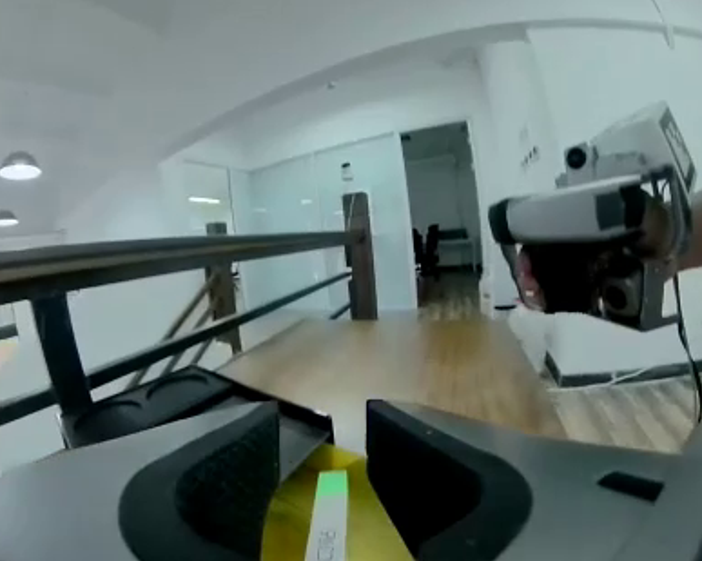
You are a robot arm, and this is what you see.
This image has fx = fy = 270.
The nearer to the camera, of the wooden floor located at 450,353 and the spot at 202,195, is the wooden floor located at 450,353.
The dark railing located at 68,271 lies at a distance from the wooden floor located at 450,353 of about 0.6 m.
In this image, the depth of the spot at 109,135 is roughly 1.7 m.
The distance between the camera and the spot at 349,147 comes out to 2.5 m.
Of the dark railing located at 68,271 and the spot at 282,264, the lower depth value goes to the dark railing located at 68,271.
